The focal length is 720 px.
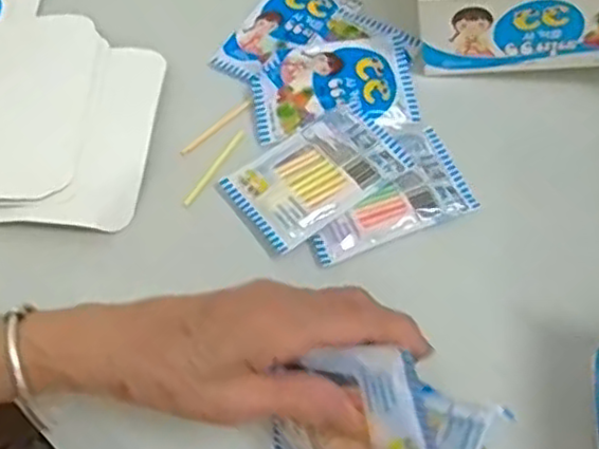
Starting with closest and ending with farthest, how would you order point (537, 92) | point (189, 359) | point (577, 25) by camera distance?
point (189, 359) → point (577, 25) → point (537, 92)

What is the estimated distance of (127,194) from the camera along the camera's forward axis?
0.440 m

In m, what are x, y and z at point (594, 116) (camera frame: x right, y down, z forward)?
(0.192, -0.070, 0.473)

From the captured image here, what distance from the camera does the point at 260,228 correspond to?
42.8 centimetres

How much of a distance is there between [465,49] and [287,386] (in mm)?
259

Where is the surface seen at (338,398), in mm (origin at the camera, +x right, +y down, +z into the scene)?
(17, 76, 316)

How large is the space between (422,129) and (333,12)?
115mm

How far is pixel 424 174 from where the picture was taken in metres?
0.445

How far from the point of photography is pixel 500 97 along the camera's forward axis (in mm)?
482

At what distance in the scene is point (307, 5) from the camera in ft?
1.676

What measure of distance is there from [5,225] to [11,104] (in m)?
0.089

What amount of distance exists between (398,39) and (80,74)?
216 millimetres

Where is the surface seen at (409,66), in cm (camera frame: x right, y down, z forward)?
(7.4, -10.7, 48.4)

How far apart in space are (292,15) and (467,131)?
0.485 ft

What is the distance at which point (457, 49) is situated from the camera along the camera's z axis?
0.462 meters

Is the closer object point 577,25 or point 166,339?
point 166,339

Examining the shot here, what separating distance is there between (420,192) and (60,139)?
22.7cm

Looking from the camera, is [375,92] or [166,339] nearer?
[166,339]

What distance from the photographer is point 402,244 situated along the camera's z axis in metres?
0.433

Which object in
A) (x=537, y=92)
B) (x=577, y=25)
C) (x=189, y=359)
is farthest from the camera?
(x=537, y=92)

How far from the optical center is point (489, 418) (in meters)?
0.287

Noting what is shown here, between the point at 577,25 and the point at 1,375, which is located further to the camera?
the point at 577,25

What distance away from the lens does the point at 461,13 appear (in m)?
0.434
